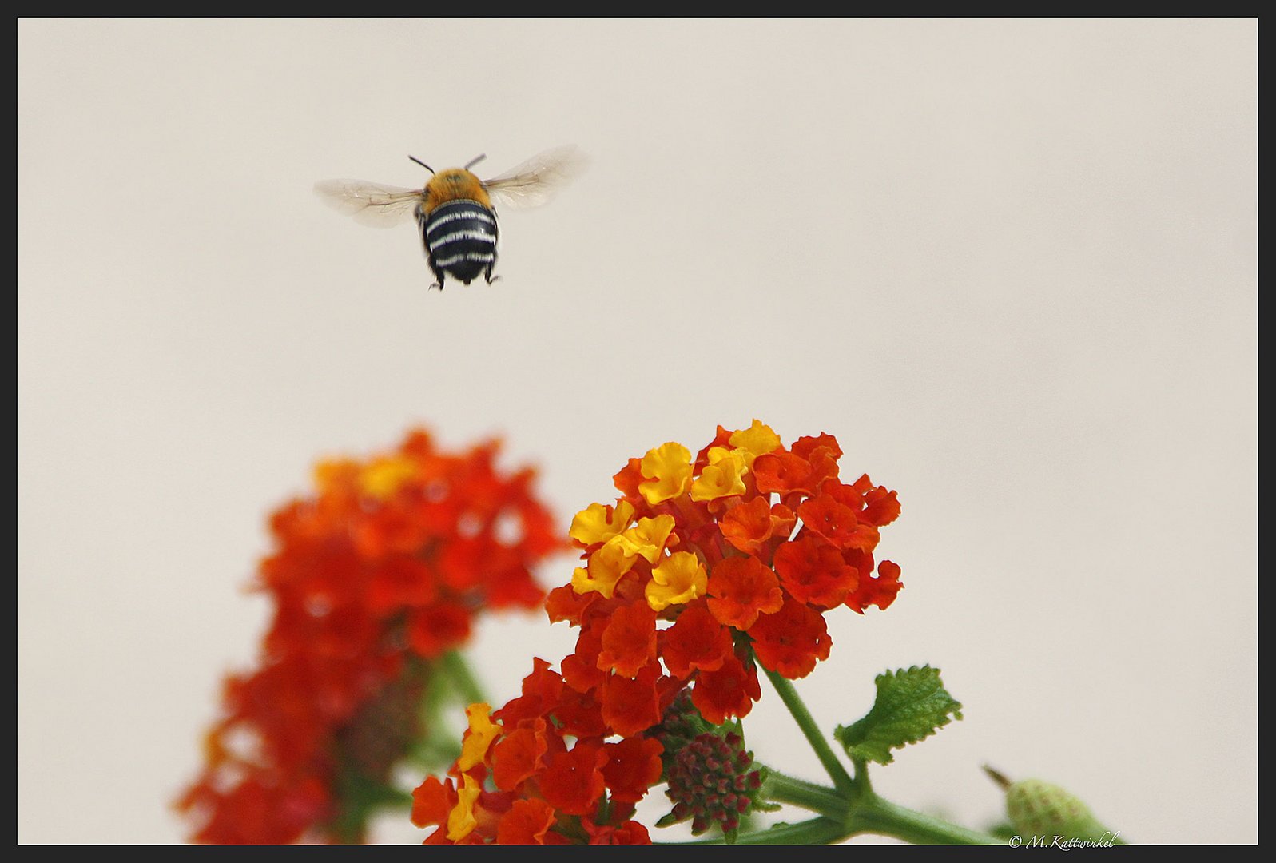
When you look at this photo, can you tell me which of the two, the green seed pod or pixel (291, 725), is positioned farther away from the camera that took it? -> Pixel (291, 725) is the farther one.
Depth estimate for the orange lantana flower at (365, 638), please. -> It's about 19.5 centimetres away.
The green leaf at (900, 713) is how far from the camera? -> Around 14.6 centimetres.
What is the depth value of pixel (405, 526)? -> Approximately 19.3 centimetres.
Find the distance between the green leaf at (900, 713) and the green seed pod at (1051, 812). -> Around 1.8 centimetres, point to point.
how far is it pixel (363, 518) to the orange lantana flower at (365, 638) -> Approximately 1.3 centimetres.
